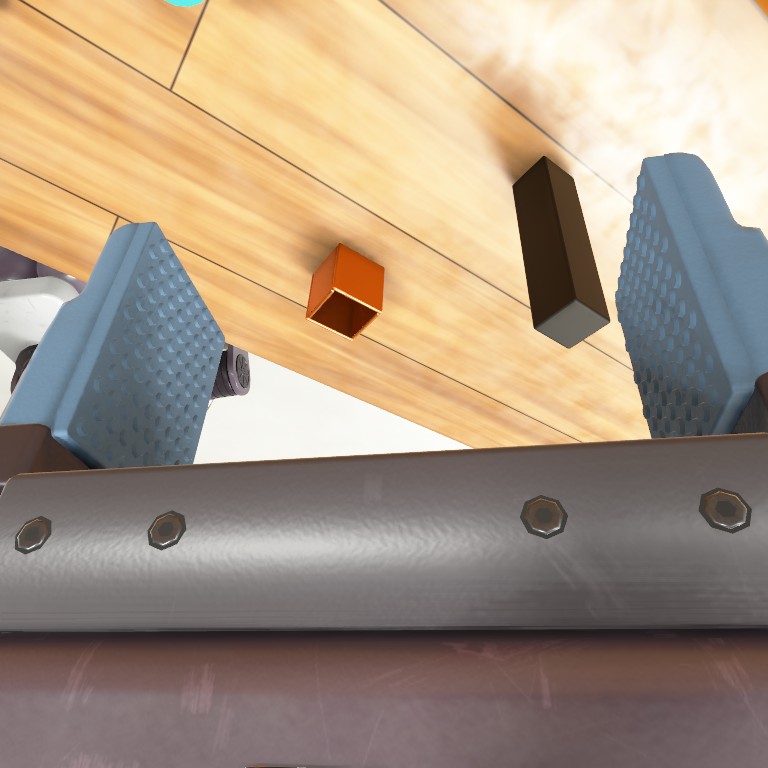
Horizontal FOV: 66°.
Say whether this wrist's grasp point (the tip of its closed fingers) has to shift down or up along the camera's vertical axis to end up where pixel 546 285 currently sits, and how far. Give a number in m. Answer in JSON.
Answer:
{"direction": "up", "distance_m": 0.040}

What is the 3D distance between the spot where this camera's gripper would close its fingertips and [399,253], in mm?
432

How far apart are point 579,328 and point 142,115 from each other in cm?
36.2

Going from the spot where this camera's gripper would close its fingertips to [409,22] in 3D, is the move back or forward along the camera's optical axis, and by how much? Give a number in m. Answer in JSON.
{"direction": "forward", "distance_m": 0.262}

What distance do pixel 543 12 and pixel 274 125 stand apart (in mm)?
205

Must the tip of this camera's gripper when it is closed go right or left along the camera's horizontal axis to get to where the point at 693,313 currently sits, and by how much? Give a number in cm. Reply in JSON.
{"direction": "right", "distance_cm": 4.2}

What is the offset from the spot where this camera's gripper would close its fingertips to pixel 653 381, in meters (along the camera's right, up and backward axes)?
(0.046, -0.026, 0.021)

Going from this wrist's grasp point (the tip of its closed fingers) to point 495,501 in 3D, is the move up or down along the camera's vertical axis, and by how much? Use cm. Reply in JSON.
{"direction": "down", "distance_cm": 3.9}

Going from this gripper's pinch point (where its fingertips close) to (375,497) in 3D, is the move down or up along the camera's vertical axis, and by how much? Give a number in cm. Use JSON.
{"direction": "down", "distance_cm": 3.9}

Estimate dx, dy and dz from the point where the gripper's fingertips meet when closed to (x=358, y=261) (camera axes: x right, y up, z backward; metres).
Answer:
(-0.027, 0.087, -0.414)

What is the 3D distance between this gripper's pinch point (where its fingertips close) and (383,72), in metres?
0.348

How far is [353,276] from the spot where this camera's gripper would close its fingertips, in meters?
0.407

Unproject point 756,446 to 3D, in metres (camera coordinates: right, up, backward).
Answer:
(0.040, -0.007, -0.063)

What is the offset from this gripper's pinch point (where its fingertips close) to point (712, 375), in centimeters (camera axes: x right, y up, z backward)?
(4.3, -2.5, 4.7)

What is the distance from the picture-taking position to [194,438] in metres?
0.131

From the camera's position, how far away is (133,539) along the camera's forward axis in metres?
0.069

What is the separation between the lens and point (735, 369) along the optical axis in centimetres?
7.7

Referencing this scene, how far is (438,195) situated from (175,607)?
476 millimetres

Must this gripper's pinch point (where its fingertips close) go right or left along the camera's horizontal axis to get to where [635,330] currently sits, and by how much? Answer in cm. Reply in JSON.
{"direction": "right", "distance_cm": 4.8}

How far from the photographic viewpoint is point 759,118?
0.433 meters
